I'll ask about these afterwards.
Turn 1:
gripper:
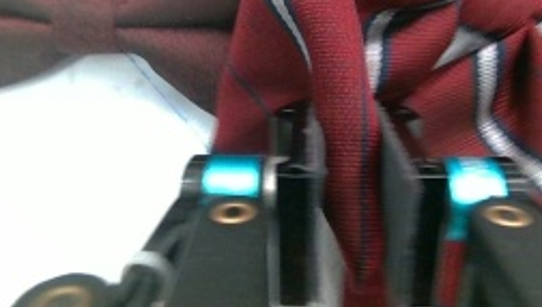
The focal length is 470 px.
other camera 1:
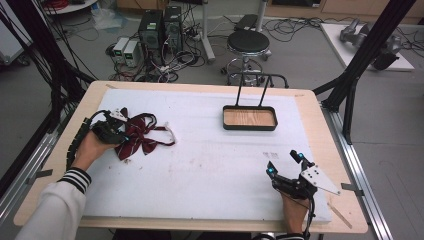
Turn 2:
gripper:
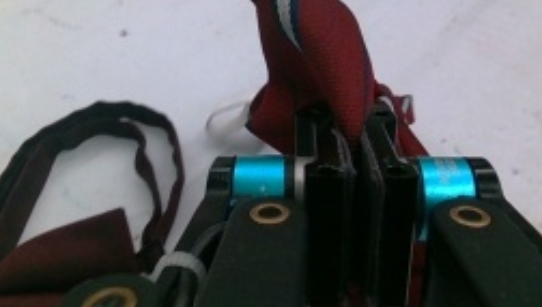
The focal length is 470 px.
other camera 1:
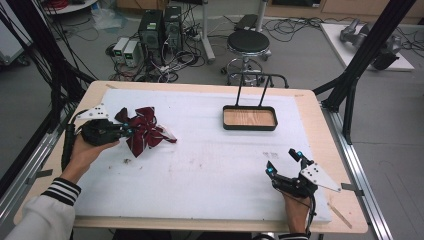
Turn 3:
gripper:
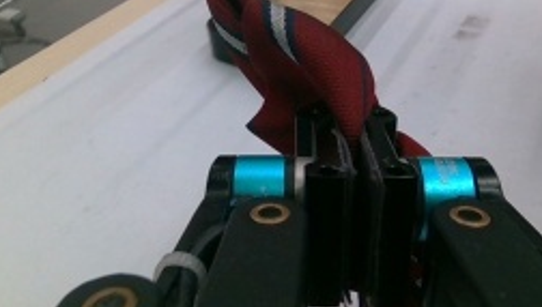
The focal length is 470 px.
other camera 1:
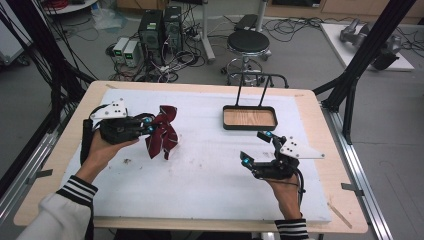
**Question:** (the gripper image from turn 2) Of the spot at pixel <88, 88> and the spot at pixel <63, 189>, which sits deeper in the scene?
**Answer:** The spot at pixel <88, 88>.

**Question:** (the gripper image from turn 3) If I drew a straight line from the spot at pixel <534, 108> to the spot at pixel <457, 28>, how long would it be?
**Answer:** 12.0 cm or so.

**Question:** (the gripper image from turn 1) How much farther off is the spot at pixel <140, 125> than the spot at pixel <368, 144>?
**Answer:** Roughly 4.8 cm farther from the camera.

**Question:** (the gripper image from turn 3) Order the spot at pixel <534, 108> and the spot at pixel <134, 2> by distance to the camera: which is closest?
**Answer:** The spot at pixel <534, 108>.

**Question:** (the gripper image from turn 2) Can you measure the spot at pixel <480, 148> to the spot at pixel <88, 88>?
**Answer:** About 21.7 cm, straight-line.

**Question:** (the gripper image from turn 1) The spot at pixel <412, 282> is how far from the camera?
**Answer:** 7.6 cm from the camera.

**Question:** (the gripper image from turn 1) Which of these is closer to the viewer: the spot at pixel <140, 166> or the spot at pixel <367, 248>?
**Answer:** The spot at pixel <367, 248> is closer to the camera.

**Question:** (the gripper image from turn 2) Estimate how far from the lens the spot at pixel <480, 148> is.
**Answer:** Approximately 24.4 cm.

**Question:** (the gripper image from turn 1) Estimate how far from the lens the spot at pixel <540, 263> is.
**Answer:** It's 5.7 cm away.

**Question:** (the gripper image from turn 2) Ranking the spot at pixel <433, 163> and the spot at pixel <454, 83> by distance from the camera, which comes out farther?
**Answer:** The spot at pixel <454, 83> is deeper.

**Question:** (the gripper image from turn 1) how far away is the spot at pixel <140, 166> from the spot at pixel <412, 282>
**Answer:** That's roughly 8.0 cm.

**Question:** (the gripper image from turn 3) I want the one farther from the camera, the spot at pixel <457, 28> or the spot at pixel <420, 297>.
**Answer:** The spot at pixel <457, 28> lies farther out.

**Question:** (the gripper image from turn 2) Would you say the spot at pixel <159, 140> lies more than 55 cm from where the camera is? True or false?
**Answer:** False.

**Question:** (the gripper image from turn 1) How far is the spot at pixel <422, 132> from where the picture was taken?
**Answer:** I'd estimate 9.4 cm.

